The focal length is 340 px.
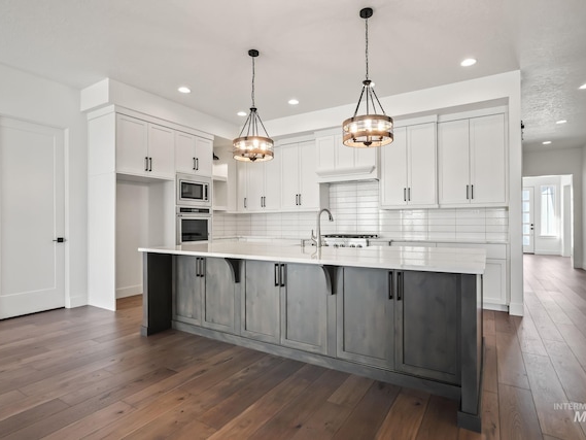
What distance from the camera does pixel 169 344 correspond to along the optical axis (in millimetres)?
3165

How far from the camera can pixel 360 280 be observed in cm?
246

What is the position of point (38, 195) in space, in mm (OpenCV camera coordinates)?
(-3199, -312, 4379)

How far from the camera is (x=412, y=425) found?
1875 mm

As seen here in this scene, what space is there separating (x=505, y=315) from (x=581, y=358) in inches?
52.4

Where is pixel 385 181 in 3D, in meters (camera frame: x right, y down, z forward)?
(1.38, -0.57, 5.09)

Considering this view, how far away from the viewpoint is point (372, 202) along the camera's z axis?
18.2ft

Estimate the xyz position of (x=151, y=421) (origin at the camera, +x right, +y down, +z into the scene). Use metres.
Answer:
(-0.79, 1.13, 1.94)

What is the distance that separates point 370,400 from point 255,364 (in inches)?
37.8

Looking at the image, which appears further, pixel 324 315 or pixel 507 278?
pixel 507 278

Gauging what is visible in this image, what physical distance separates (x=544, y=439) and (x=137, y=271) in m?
5.26

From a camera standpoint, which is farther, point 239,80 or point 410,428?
point 239,80

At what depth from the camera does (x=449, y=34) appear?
126 inches

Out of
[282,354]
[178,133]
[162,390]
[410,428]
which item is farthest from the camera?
[178,133]

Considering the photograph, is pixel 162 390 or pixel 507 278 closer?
pixel 162 390

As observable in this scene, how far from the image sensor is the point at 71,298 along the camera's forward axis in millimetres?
4629

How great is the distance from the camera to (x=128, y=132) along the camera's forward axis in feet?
15.0

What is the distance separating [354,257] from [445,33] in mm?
2367

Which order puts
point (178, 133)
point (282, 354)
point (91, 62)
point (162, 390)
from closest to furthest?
point (162, 390)
point (282, 354)
point (91, 62)
point (178, 133)

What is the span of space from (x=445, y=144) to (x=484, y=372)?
3.14 meters

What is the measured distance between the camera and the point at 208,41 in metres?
3.39

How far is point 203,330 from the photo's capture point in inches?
132

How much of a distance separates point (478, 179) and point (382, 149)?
1373mm
